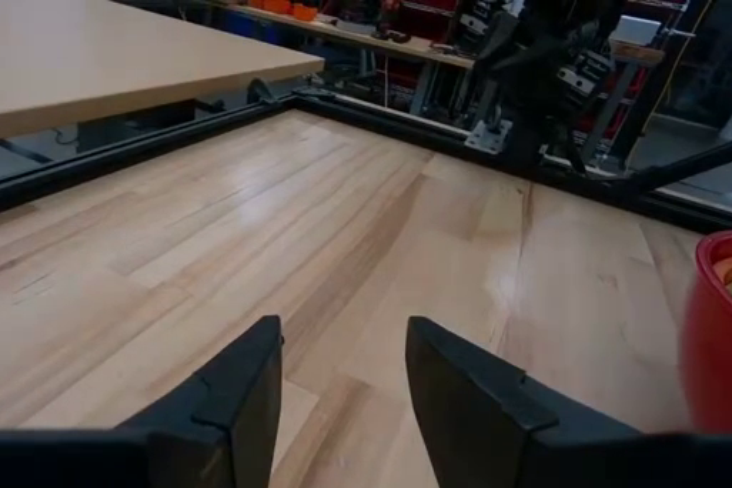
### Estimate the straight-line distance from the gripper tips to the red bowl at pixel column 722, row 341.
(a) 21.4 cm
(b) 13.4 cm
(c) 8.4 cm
a

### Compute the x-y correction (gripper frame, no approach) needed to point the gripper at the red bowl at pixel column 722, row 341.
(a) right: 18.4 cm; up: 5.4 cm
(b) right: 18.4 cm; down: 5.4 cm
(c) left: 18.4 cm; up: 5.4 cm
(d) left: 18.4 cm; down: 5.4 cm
b

